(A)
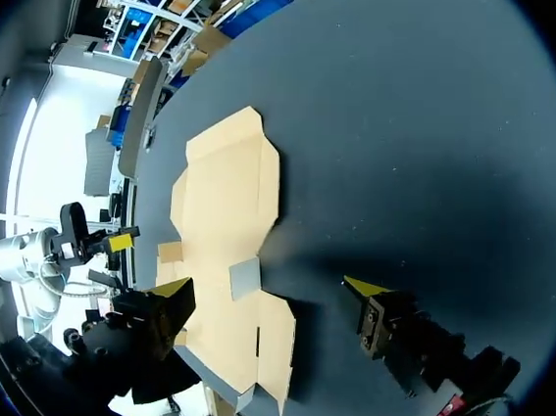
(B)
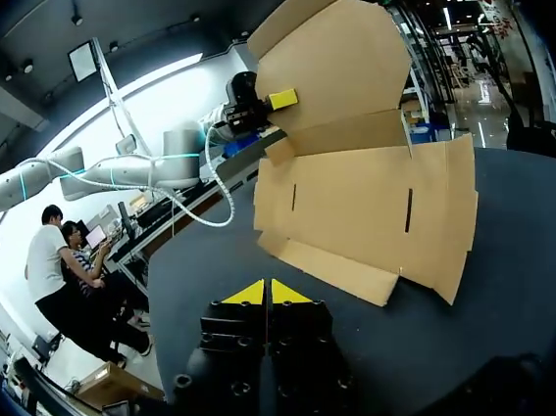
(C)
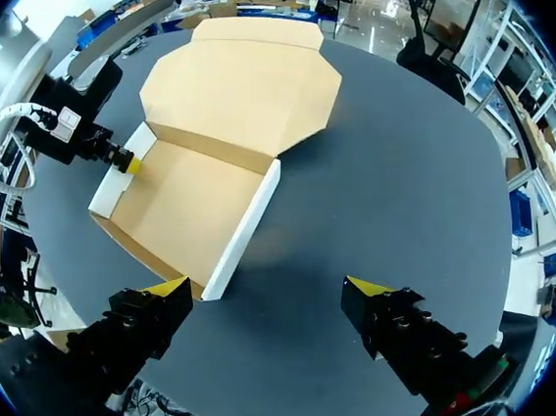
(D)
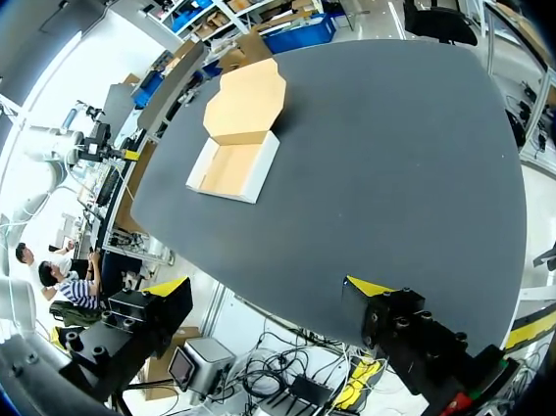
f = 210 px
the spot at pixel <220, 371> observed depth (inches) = 33.4
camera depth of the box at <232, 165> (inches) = 18.1
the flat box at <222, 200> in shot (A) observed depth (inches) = 10.5
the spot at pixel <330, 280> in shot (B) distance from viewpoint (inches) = 9.3
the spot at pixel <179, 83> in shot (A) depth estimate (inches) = 88.9
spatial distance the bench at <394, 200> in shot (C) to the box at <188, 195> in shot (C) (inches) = 9.5
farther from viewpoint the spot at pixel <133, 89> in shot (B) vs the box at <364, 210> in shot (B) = spot at pixel <133, 89> in shot (B)
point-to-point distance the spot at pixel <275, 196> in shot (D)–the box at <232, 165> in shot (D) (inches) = 6.1
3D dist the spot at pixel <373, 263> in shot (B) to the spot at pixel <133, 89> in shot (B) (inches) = 138.0
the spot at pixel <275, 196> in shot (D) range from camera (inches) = 14.5
